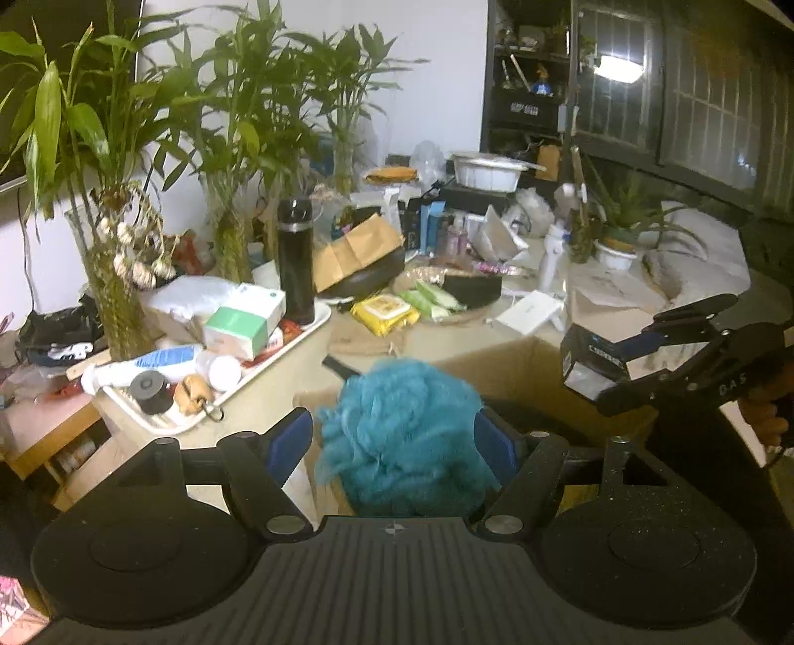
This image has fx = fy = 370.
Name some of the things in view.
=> Leafy plants, a teal mesh puff, a cardboard box, a tray, a gripper
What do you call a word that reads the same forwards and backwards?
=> A word like that is called a palindrome.
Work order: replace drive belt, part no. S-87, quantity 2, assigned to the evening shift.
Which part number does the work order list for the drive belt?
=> The drive belt is listed as part no. S-87.
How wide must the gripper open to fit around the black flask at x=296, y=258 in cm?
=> 6.3 centimetres.
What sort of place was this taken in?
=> It is a cluttered tabletop indoors, near a white wall and dark-framed windows.
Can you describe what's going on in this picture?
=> A gripper's jaws are around a teal mesh puff at a cardboard box on a messy table, while another gripper at the right holds a small dark box.
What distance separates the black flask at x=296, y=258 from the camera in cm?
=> 62.6 centimetres.
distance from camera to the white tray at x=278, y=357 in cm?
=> 59.4 centimetres.
